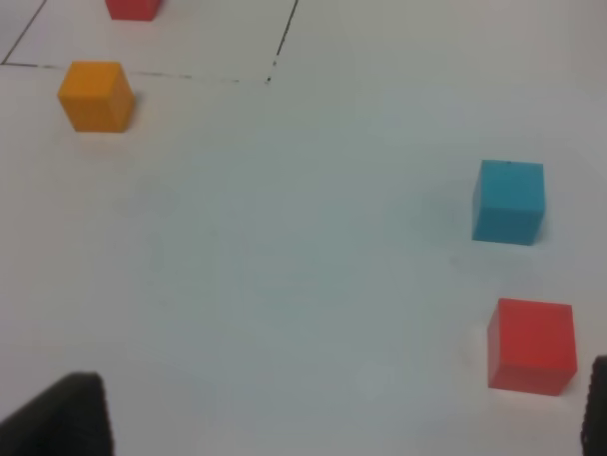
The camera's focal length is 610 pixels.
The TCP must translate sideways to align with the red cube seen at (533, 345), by 12.0 cm right.
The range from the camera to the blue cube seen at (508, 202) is 39.5 cm.
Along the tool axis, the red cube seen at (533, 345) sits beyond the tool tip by 18.6 cm.
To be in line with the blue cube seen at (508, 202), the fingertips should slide 12.7 cm right.
